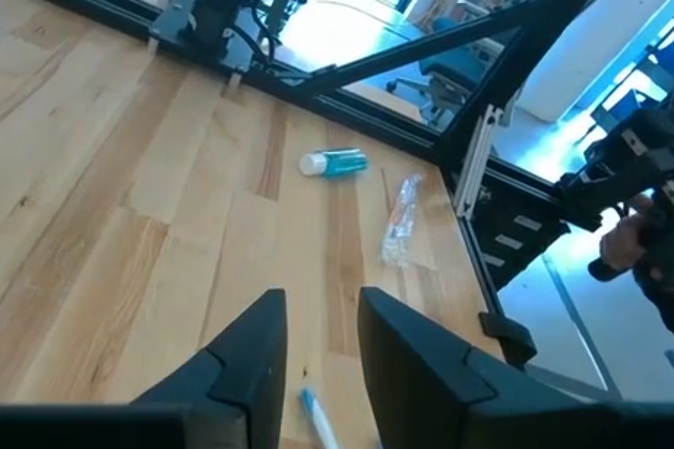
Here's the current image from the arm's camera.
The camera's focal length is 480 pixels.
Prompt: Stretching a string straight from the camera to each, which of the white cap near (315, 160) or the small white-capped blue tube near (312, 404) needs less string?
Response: the small white-capped blue tube

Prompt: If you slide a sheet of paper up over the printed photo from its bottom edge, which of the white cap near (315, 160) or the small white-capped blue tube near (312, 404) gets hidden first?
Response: the small white-capped blue tube

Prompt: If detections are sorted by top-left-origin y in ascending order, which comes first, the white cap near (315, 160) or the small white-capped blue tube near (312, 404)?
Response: the white cap

